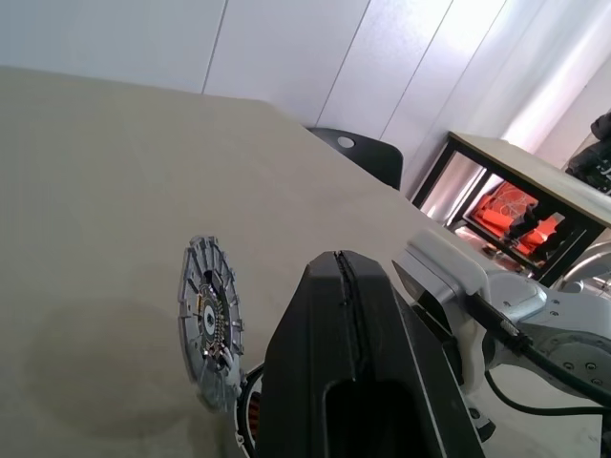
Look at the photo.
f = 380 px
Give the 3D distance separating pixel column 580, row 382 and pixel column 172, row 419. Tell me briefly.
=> Straight line: 21.3 cm.
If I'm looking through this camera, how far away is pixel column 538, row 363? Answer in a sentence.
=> Pixel column 538, row 363 sits about 16.6 cm away.
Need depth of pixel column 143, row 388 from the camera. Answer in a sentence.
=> Pixel column 143, row 388 sits about 22.1 cm away.
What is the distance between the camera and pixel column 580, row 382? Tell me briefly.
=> About 17.2 cm from the camera.
